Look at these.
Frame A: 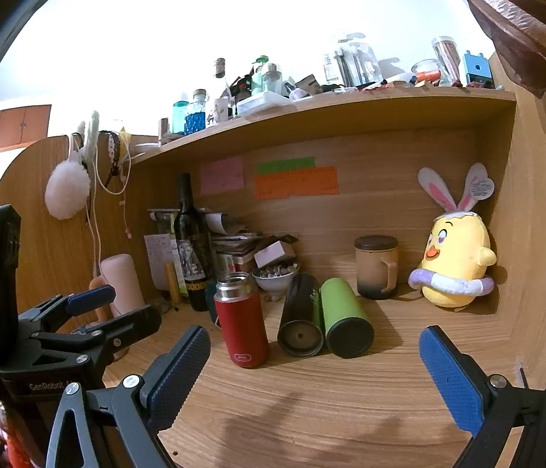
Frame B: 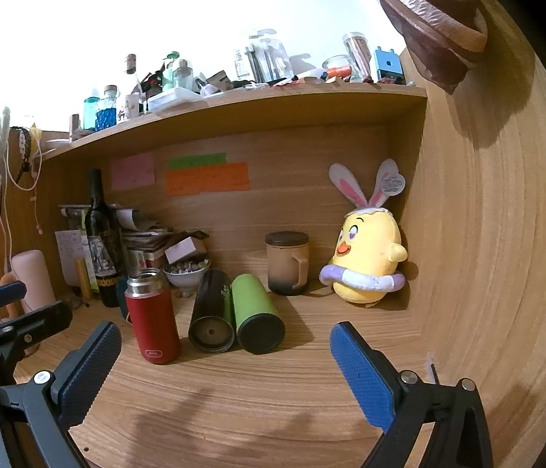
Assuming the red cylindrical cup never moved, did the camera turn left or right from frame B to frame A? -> left
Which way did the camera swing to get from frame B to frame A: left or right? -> left
